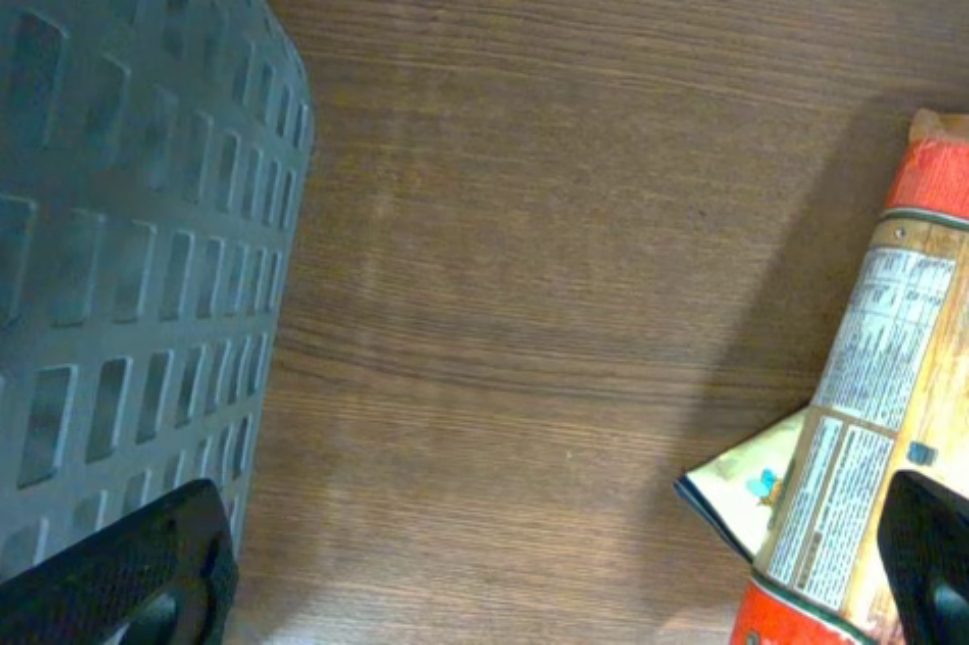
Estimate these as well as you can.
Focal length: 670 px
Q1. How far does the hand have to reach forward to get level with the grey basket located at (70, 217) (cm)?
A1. 7.5

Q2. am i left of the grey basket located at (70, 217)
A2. No

